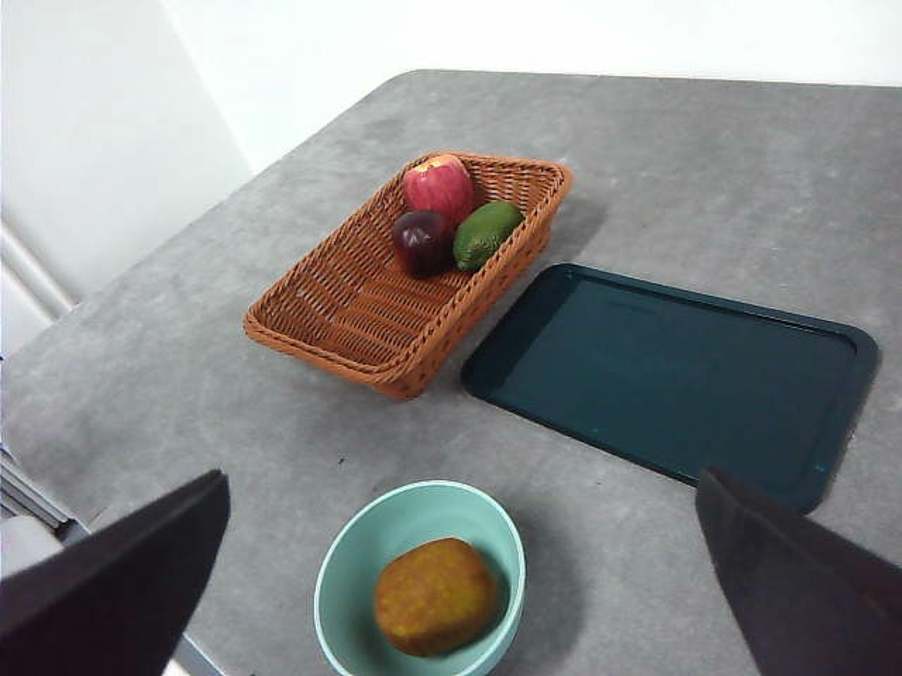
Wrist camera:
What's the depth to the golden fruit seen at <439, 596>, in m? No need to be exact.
Close to 0.35 metres.
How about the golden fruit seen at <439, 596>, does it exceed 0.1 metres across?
No
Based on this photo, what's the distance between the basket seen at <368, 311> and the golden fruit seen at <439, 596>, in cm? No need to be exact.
Estimated: 31 centimetres.
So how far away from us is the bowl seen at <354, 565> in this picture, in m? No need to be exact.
It's roughly 0.37 metres from the lens.
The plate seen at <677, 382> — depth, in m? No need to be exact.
It's 0.46 metres away.
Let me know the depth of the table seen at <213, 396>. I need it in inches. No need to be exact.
The depth is 23 inches.
